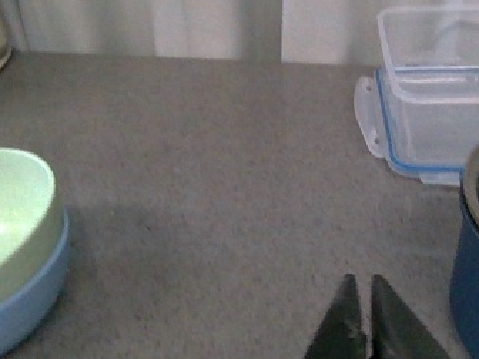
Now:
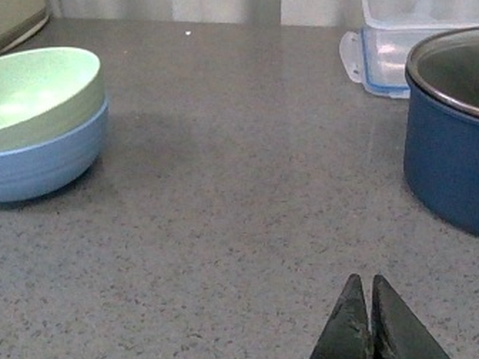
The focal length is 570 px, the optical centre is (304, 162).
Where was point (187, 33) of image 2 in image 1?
[172, 75]
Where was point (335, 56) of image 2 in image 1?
[349, 111]
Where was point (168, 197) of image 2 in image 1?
[150, 357]
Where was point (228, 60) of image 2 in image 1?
[222, 117]
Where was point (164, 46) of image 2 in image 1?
[146, 94]
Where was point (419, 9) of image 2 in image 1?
[443, 45]
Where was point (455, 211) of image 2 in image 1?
out of view
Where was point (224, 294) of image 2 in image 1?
out of view
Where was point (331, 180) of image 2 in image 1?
hidden
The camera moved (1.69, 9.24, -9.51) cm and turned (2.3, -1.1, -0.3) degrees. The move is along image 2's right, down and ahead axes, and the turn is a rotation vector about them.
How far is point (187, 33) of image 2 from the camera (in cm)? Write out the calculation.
Match in image 1: (172, 75)
Lens distortion: small
With the camera's turn undone = (172, 75) rotated by (-2.3, 1.1, 0.3) degrees = (185, 98)
Parallax in y = 98 - 33 = 65 px
Pixels from centre = 98 - 162 = -64 px
Depth = (focal length × move down - pixels from centre × move ahead) / parallax = (570 × 9.24 - (-64) × (-9.51)) / 65 = (5266.8 - 608.64) / 65 = 4658.16 / 65 = 71.7 cm
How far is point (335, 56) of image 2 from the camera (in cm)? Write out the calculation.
Match in image 1: (349, 111)
Lens distortion: small
With the camera's turn undone = (349, 111) rotated by (-2.3, 1.1, 0.3) degrees = (360, 134)
Parallax in y = 134 - 56 = 78 px
Pixels from centre = 134 - 162 = -28 px
Depth = (focal length × move down - pixels from centre × move ahead) / parallax = (570 × 9.24 - (-28) × (-9.51)) / 78 = (5266.8 - 266.28) / 78 = 5000.52 / 78 = 64.1 cm
